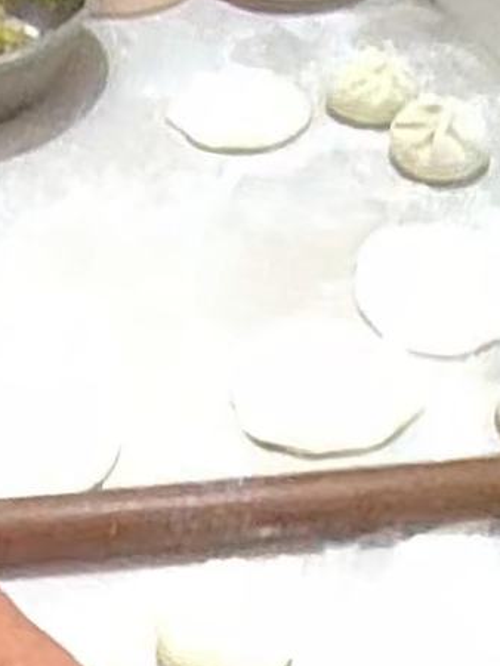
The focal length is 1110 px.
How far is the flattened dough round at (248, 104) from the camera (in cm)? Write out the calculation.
Opposite edges: (165, 110), (313, 110)
Actual span ≈ 11.2 cm
Apparent span = 313 - 165 = 148 px
Depth = focal length * actual span / apparent span = 1110 * 11.2 / 148 = 84.0 cm
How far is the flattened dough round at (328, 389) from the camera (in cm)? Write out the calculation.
Opposite edges: (230, 391), (424, 392)
Actual span ≈ 10.6 cm
Apparent span = sqrt((424 - 230)^2 + (392 - 391)^2) = 194 px
Depth = focal length * actual span / apparent span = 1110 * 10.6 / 194 = 60.6 cm
